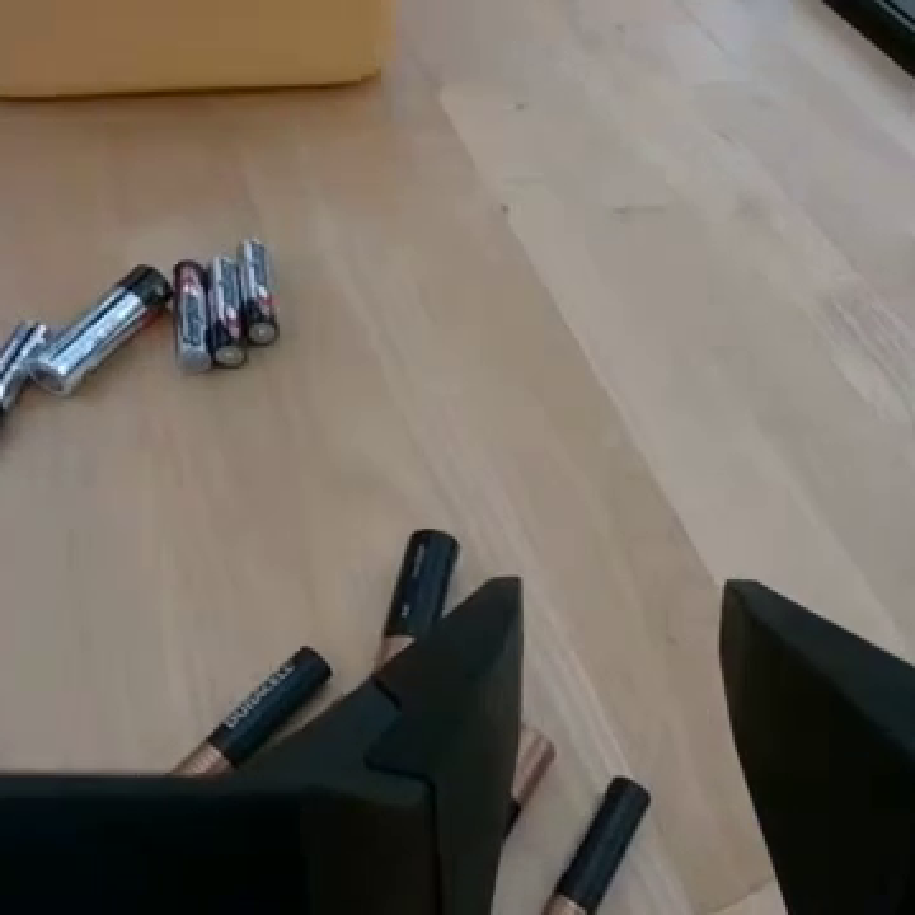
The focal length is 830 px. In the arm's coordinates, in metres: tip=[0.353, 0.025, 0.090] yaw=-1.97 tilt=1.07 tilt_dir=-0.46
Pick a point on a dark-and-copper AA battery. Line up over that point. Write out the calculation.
Dark-and-copper AA battery: pixel (285, 690)
Going straight down, the gripper lands at: (546, 835)
Gap right in the image ≈ -0.062 m
Gap up in the image ≈ 0.026 m
Image right, in the arm's axes = (cos(yaw), sin(yaw)) = (cos(-1.97), sin(-1.97)) = (-0.389, -0.921)
Image up, in the arm's axes = (-sin(yaw), cos(yaw)) = (0.921, -0.389)
Move = gap right * image right + gap up * image up = -0.062 * (-0.389, -0.921) + 0.026 * (0.921, -0.389) = (0.048, 0.047) m
New position = tip + move = (0.353, 0.025) + (0.048, 0.047) = (0.401, 0.072) m
Distance to move = sqrt(0.048^2 + 0.047^2) = 0.067 m
Lined up to begin with (within 0.02 m)? 0.067 >= 0.02, so no
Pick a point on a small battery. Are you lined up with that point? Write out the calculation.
Small battery: pixel (257, 293)
Going straight down, the gripper lands at: (546, 835)
Gap right in the image ≈ -0.097 m
Gap up in the image ≈ 0.155 m
Image right, in the arm's axes = (cos(yaw), sin(yaw)) = (cos(-1.97), sin(-1.97)) = (-0.389, -0.921)
Image up, in the arm's axes = (-sin(yaw), cos(yaw)) = (0.921, -0.389)
Move = gap right * image right + gap up * image up = -0.097 * (-0.389, -0.921) + 0.155 * (0.921, -0.389) = (0.180, 0.029) m
New position = tip + move = (0.353, 0.025) + (0.180, 0.029) = (0.533, 0.054) m
Distance to move = sqrt(0.180^2 + 0.029^2) = 0.182 m
Lined up (within 0.02 m)? 0.182 >= 0.02, so no
